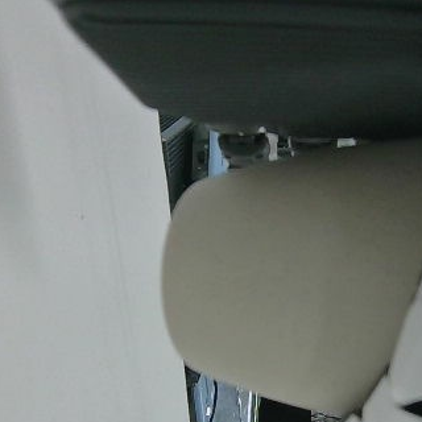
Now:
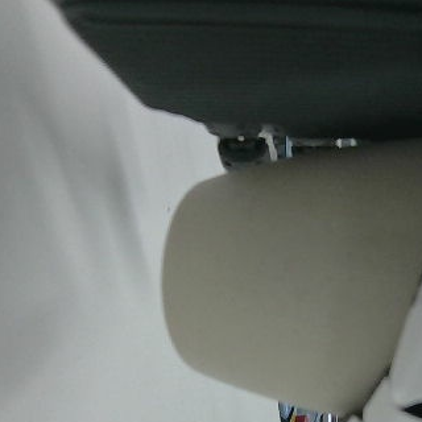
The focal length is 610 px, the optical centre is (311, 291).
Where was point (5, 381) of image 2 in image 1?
out of view
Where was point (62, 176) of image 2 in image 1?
out of view
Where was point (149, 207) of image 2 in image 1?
[60, 215]
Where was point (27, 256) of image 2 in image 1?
out of view
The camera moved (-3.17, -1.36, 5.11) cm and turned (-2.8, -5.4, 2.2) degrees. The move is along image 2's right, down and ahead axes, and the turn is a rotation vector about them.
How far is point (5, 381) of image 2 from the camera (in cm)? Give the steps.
Match in image 1: out of view, so can't triangulate
Depth by eye ≈ 21.7 cm
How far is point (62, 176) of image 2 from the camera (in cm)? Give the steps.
Match in image 1: out of view, so can't triangulate
Depth by eye ≈ 25.0 cm
